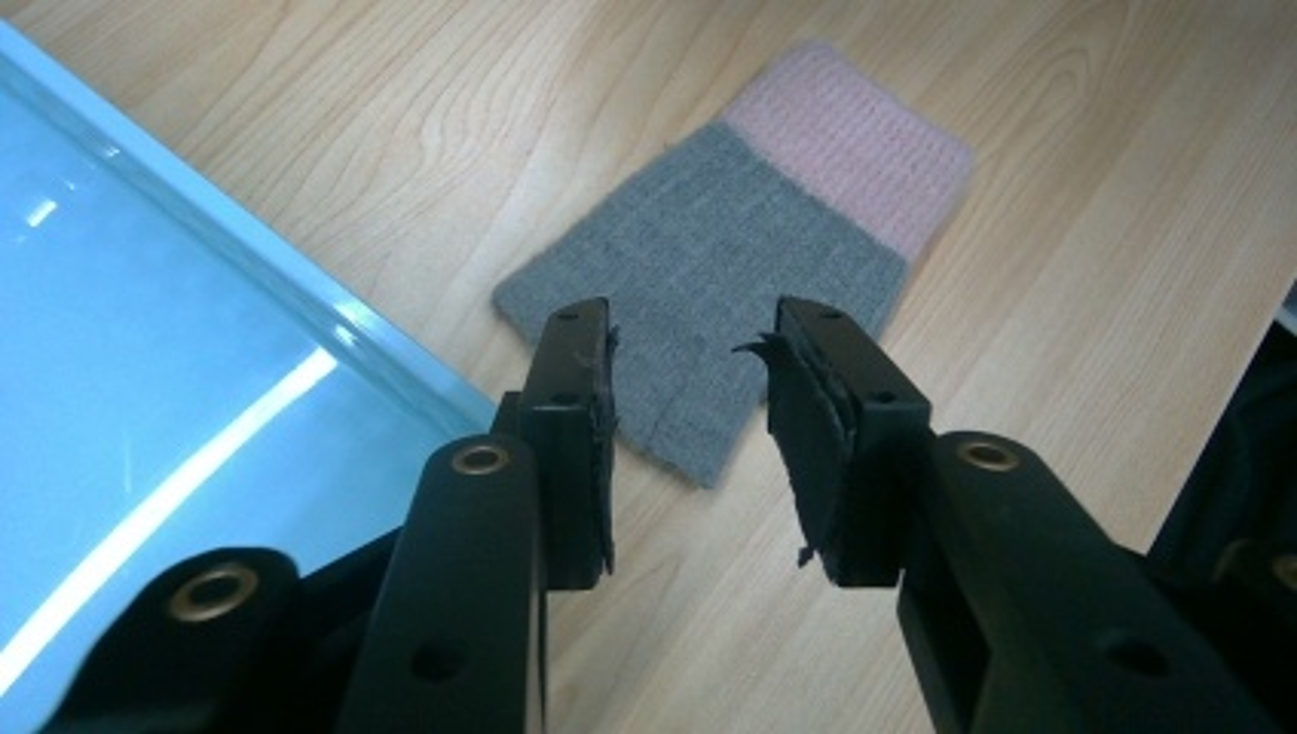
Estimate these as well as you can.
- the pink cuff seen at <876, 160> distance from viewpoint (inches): 9.1
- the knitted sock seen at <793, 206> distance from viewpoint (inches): 8.8
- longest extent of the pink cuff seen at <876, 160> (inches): 3.2
